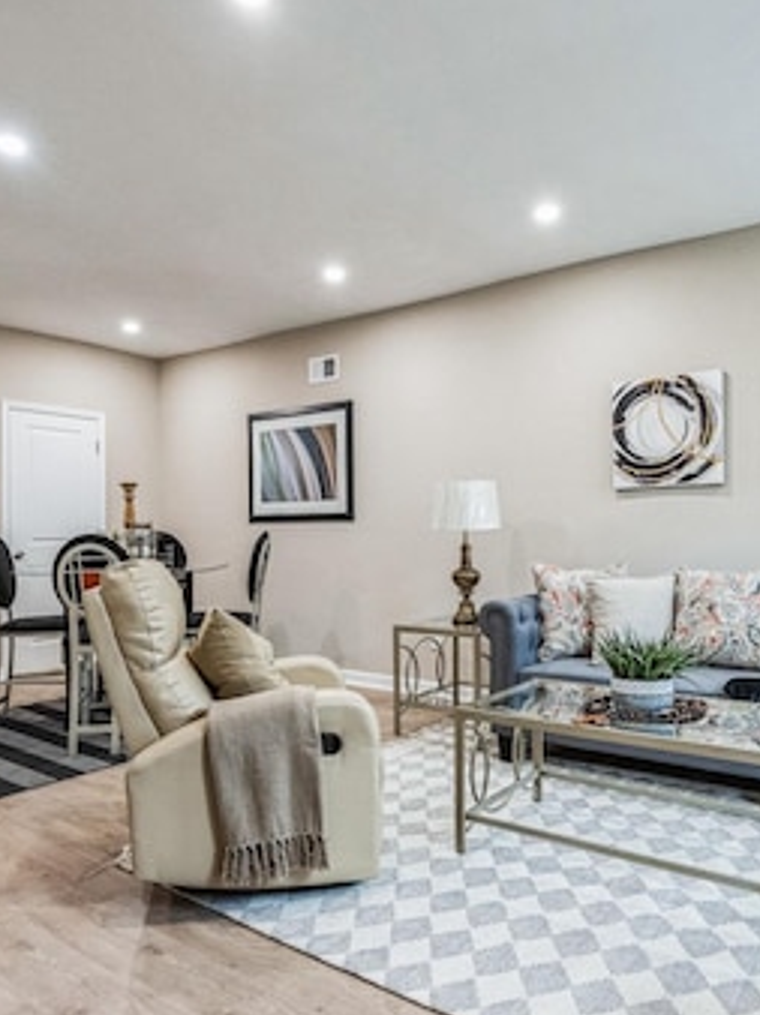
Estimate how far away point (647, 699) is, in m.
2.451
